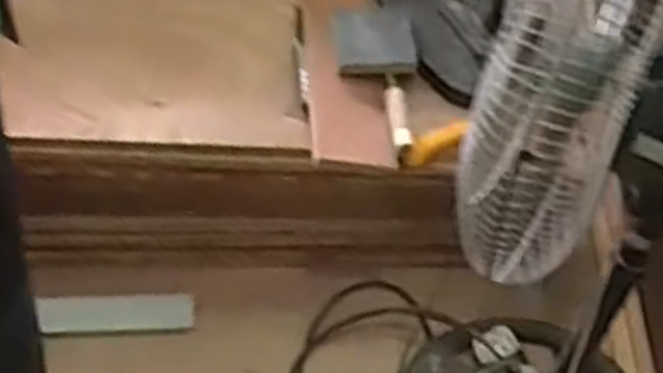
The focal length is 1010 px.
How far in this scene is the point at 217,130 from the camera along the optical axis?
1.395m

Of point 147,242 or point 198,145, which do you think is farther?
point 147,242

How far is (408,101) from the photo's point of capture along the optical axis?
139.8cm

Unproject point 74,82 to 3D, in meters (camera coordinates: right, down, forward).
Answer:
(-0.362, -0.147, 1.447)

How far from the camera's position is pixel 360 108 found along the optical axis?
136.9 cm

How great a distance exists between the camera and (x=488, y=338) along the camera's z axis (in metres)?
1.500

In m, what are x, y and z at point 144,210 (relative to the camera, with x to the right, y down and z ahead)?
(-0.279, 0.036, 1.524)

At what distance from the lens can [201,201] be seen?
152.9cm

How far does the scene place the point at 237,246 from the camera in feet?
5.311

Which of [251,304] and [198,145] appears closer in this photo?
[198,145]

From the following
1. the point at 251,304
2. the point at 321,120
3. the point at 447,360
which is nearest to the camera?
the point at 321,120

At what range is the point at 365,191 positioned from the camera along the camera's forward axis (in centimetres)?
156.1

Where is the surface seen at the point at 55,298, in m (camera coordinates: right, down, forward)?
(-0.422, 0.172, 1.576)

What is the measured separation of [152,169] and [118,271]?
21.9cm

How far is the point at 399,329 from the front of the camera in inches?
58.95

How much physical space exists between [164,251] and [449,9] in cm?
57.6

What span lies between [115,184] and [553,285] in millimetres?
661

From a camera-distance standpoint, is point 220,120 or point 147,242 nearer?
point 220,120

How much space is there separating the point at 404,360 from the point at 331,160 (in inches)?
13.60

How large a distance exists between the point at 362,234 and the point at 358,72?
322mm

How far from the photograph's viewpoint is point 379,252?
162.6 cm

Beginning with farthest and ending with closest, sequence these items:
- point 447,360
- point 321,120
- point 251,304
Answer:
point 251,304 > point 447,360 > point 321,120

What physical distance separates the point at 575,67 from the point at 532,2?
0.220ft
